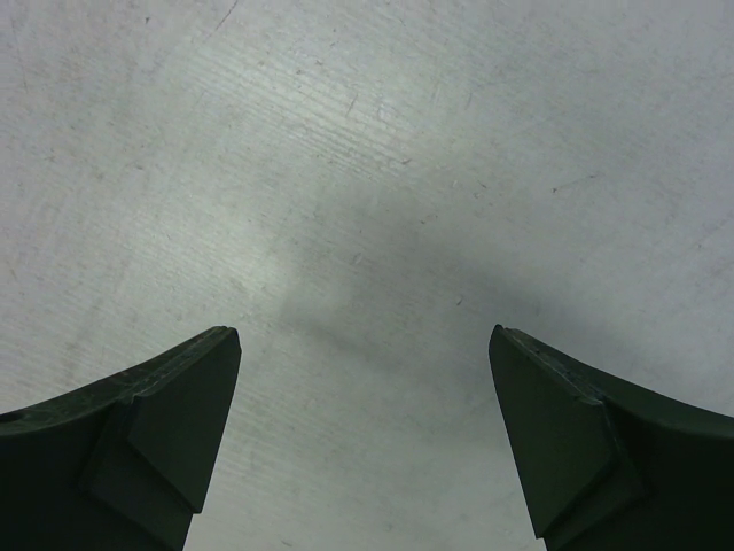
In camera coordinates, pixel <137, 171> has a depth of 21 centimetres.
The distance between the camera and pixel <344, 522> comes out to 25 centimetres.
Looking through the camera, pixel <207, 289> is about 22 centimetres away.
From the lens, pixel <434, 517> is about 24 centimetres away.
